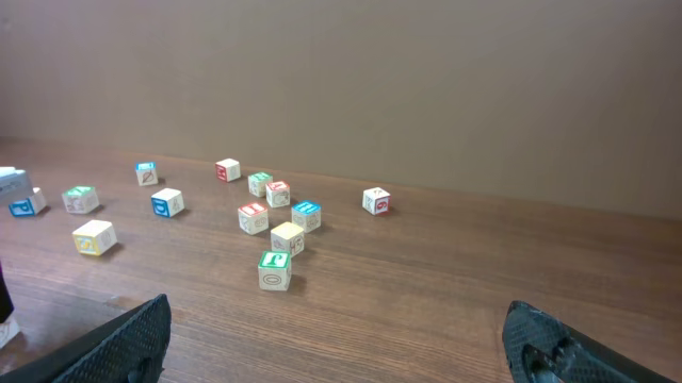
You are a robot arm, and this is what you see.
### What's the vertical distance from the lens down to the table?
Roughly 255 millimeters.

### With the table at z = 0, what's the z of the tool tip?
Roughly 183 millimeters.

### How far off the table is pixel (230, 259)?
Roughly 0 millimeters.

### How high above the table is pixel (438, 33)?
Roughly 253 millimeters.

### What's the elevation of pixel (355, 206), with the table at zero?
Roughly 0 millimeters.

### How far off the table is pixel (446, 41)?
Roughly 243 millimeters.

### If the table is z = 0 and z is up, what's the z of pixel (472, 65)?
Roughly 211 millimeters.

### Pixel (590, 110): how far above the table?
Roughly 159 millimeters.

